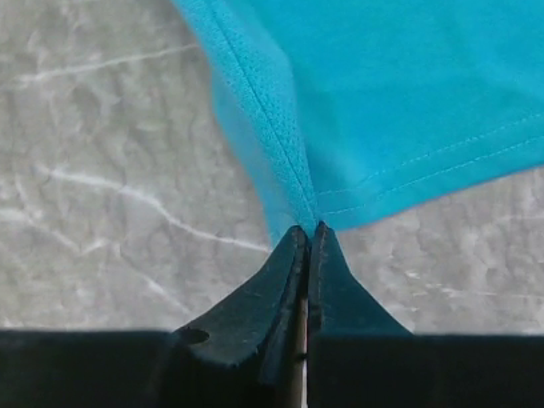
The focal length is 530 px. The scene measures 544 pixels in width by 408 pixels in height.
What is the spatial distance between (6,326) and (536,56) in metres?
0.237

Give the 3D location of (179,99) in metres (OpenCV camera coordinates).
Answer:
(-0.034, -0.039, 0.195)

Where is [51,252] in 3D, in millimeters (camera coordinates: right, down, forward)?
(-87, 19, 219)

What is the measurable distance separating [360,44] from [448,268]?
3.97 inches

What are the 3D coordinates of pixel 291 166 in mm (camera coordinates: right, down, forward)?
(7, -13, 183)

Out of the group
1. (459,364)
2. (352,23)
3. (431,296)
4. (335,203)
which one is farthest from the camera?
(431,296)

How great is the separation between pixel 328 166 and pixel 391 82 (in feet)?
0.127

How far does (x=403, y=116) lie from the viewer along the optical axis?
0.627ft

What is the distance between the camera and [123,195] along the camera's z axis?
0.688 feet

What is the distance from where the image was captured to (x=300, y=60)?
0.185m

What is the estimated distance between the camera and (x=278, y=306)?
9.0 cm

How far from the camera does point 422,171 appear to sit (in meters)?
0.199

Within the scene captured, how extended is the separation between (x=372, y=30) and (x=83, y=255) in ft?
0.468

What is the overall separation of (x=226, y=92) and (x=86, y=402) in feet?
0.538

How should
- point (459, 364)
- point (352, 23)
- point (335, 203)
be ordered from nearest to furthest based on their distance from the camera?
point (459, 364)
point (352, 23)
point (335, 203)

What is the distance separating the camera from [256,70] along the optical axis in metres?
0.180

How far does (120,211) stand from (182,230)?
2.4 centimetres

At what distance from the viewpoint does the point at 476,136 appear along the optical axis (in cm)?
19.3

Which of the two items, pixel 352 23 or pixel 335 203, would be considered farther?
pixel 335 203

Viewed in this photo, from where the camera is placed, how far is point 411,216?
0.209 m

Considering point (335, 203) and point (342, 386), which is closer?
point (342, 386)

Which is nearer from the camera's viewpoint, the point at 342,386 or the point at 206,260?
the point at 342,386

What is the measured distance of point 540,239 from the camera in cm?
21.1
